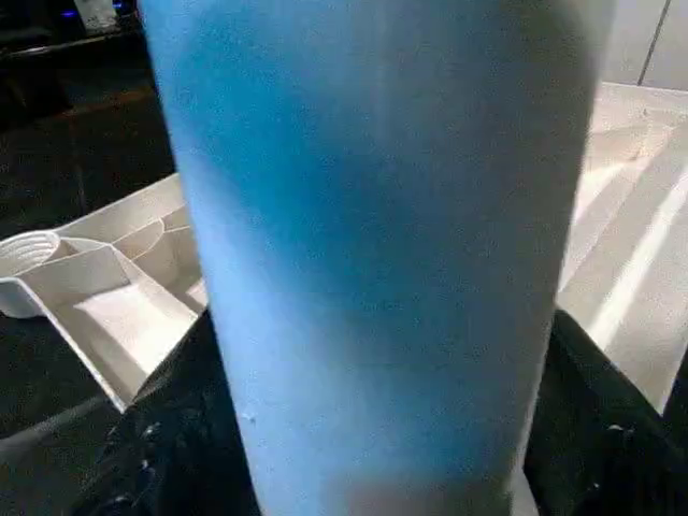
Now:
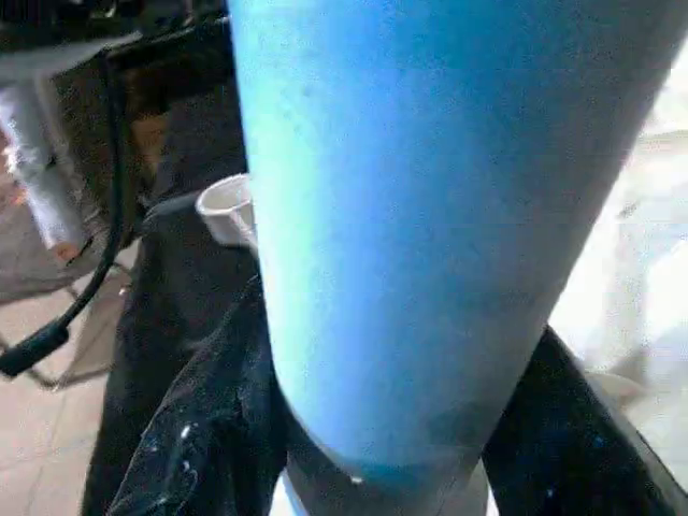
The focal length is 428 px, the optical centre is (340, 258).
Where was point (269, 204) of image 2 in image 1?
moved
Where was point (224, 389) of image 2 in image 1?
on the gripper
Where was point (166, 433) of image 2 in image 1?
on the gripper
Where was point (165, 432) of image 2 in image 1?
on the gripper
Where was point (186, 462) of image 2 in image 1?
on the gripper
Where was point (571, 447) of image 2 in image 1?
on the gripper
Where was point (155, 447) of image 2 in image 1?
on the gripper
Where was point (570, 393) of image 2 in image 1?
on the gripper
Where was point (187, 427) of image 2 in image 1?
on the gripper
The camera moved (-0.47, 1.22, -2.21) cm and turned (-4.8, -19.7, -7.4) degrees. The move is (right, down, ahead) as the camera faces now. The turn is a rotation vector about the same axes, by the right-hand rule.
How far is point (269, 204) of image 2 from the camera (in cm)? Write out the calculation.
Same point in image 1: it moved, so can't triangulate
Depth ≈ 5.5 cm
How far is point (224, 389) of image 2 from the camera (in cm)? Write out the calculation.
Same point in image 1: it moves with the camera, so can't triangulate
Depth ≈ 6.9 cm
